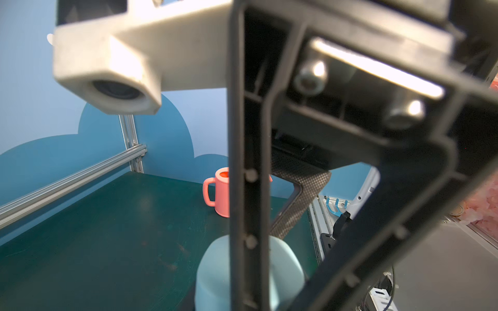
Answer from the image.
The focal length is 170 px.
**What is the separation between the fingertips and the case at (212,274), in millimeters? A rough figure will do. Number only.**
34

